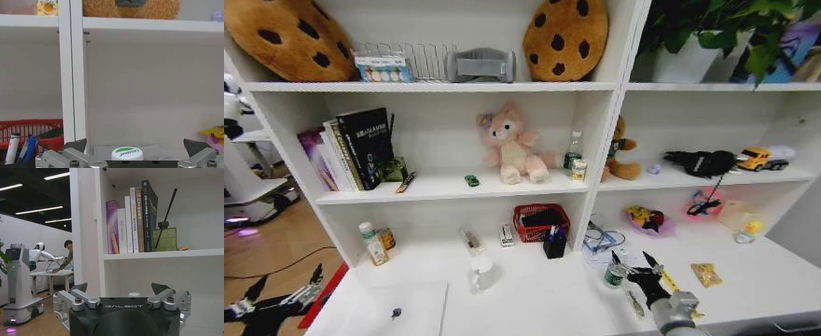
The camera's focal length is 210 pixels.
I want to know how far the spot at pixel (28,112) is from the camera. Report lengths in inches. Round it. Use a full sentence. The spot at pixel (28,112) appears at a camera distance of 23 inches.
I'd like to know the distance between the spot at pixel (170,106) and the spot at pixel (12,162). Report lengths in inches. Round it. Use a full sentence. The spot at pixel (12,162) lies at a distance from the spot at pixel (170,106) of about 18 inches.
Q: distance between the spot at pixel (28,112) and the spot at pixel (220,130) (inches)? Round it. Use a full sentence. The real-world distance between the spot at pixel (28,112) and the spot at pixel (220,130) is approximately 21 inches.
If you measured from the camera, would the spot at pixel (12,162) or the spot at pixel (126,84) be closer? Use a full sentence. When the spot at pixel (12,162) and the spot at pixel (126,84) are compared by distance to the camera, the closer is the spot at pixel (12,162).
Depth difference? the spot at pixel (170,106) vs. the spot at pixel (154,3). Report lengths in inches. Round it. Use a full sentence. Relative to the camera, the spot at pixel (170,106) is deeper than the spot at pixel (154,3) by 9 inches.
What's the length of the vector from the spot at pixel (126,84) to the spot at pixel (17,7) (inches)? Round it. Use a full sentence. The segment joining the spot at pixel (126,84) and the spot at pixel (17,7) has a length of 14 inches.
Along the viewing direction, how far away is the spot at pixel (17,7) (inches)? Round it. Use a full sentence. Along the camera's viewing axis, the spot at pixel (17,7) is 22 inches out.
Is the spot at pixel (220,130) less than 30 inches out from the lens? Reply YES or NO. YES
